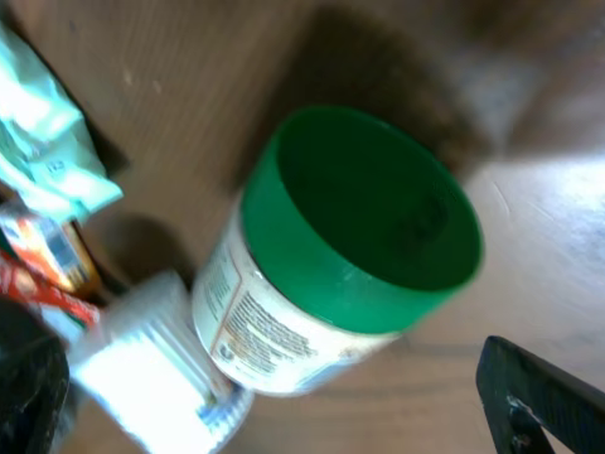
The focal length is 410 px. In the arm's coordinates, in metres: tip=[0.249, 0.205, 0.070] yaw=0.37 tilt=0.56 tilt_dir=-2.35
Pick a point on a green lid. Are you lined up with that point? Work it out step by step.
Green lid: pixel (362, 231)
Going straight down, the gripper lands at: (300, 324)
Gap right in the image ≈ 0.008 m
Gap up in the image ≈ 0.026 m
Image right, in the arm's axes = (cos(yaw), sin(yaw)) = (cos(0.37), sin(0.37)) = (0.932, 0.362)
Image up, in the arm's axes = (-sin(yaw), cos(yaw)) = (-0.362, 0.932)
Move = gap right * image right + gap up * image up = 0.008 * (0.932, 0.362) + 0.026 * (-0.362, 0.932) = (-0.002, 0.027) m
New position = tip + move = (0.249, 0.205) + (-0.002, 0.027) = (0.247, 0.232) m
Distance to move = sqrt((-0.002)^2 + 0.027^2) = 0.027 m
Lined up (within 0.02 m)? 0.027 >= 0.02, so no
